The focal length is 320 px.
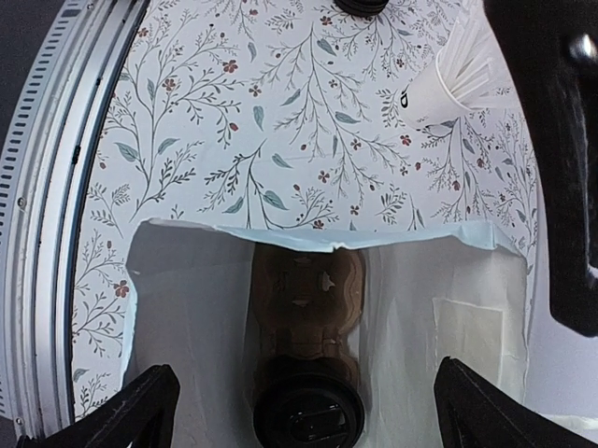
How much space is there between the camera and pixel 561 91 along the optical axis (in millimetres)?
44

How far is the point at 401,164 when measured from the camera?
0.403 metres

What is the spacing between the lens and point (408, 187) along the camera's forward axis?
1.324 feet

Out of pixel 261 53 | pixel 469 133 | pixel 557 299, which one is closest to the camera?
pixel 557 299

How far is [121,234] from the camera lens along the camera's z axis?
30.3cm

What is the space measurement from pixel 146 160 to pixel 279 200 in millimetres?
157

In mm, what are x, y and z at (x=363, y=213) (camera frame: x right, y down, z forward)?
(77, -10, 382)

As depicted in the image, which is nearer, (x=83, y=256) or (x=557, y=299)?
(x=557, y=299)

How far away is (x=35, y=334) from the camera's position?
0.853ft

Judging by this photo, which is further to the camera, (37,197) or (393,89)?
(393,89)

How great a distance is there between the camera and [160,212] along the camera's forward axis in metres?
0.316

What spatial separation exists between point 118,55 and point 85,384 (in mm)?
392

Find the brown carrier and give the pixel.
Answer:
[304,285]

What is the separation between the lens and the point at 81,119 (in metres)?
0.295

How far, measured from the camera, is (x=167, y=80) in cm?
32.8

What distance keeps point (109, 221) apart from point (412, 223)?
365 millimetres

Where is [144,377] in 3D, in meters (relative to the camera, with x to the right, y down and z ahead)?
(-0.048, 0.048, 0.082)

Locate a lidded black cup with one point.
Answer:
(308, 421)

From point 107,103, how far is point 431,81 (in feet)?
1.229
